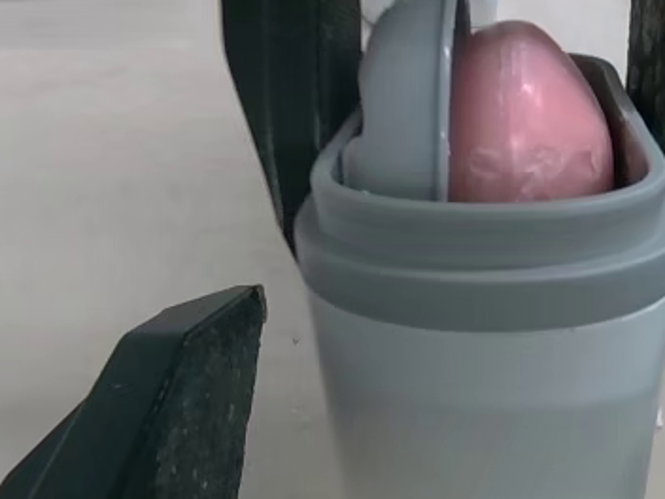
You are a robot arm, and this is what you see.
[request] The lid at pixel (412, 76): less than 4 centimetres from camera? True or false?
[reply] False.
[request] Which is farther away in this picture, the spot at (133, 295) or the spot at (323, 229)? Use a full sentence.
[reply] When the spot at (133, 295) and the spot at (323, 229) are compared by camera distance, the farther is the spot at (133, 295).
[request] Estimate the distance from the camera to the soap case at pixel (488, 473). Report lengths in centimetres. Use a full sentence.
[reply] In camera coordinates, the soap case at pixel (488, 473) has a depth of 7.6 centimetres.
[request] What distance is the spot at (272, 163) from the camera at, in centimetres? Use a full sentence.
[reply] The spot at (272, 163) has a depth from the camera of 9.6 centimetres.
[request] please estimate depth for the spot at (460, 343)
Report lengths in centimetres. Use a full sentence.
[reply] From the viewpoint of this photo, the spot at (460, 343) is 7.1 centimetres away.
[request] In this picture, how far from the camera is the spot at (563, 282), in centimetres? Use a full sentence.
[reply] Seen from the camera, the spot at (563, 282) lies at a depth of 6.8 centimetres.
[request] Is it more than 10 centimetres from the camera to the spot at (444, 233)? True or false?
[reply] False.
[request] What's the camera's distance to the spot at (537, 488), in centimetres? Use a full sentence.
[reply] The camera's distance to the spot at (537, 488) comes out to 7.6 centimetres.
